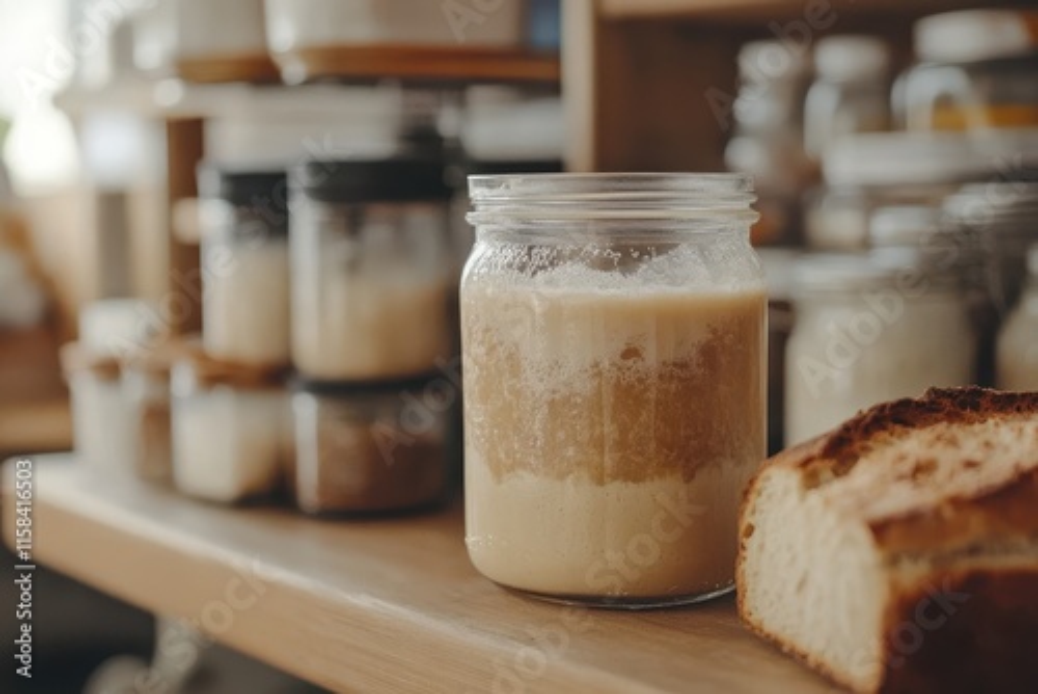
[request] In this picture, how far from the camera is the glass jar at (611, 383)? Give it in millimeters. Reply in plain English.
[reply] The range from the camera to the glass jar at (611, 383) is 688 mm.
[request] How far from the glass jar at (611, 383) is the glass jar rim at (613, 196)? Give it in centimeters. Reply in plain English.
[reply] A straight line from the glass jar rim at (613, 196) to the glass jar at (611, 383) would be 6.3 cm long.
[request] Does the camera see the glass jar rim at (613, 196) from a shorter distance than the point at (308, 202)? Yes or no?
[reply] yes
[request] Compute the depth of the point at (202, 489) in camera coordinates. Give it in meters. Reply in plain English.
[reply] The point at (202, 489) has a depth from the camera of 0.913 m.
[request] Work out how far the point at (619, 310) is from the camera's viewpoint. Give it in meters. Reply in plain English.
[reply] Looking through the camera, the point at (619, 310) is about 0.687 m away.
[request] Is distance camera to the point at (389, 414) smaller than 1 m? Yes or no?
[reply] yes
